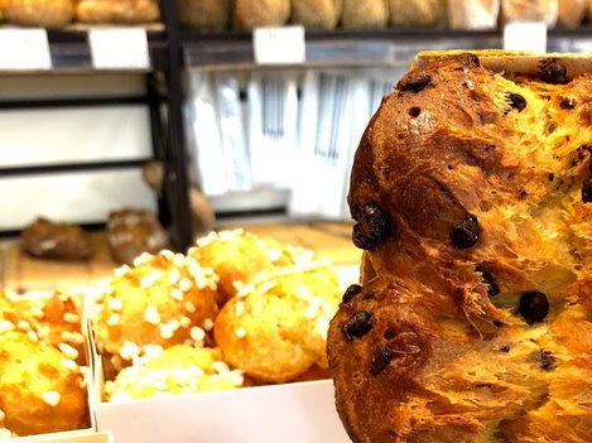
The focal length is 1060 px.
Q: Of the white price tag near column 119, row 48 and the spot at column 548, row 357, which one is farther from the camera? Answer in a sentence.
A: Between the spot at column 548, row 357 and the white price tag near column 119, row 48, the object deeper in the scene is the white price tag near column 119, row 48.
Q: Calculate the distance from the white price tag near column 119, row 48 to the spot at column 576, row 3. Answer in a sentence.
A: The Euclidean distance from the white price tag near column 119, row 48 to the spot at column 576, row 3 measures 2.8 feet.
Q: The crusty bread near column 119, row 8 and the bakery shelf near column 410, row 44: distance? Answer in a sentence.
A: distance from the crusty bread near column 119, row 8 to the bakery shelf near column 410, row 44 is roughly 1.7 feet
Q: Range to the bakery shelf near column 410, row 44? Answer in a sentence.
A: Looking through the camera, the bakery shelf near column 410, row 44 is about 6.3 feet away.
Q: The crusty bread near column 119, row 8 or the spot at column 136, row 303: which one is nearer the camera? Answer in a sentence.
A: Of the spot at column 136, row 303 and the crusty bread near column 119, row 8, the one nearer the lens is the spot at column 136, row 303.
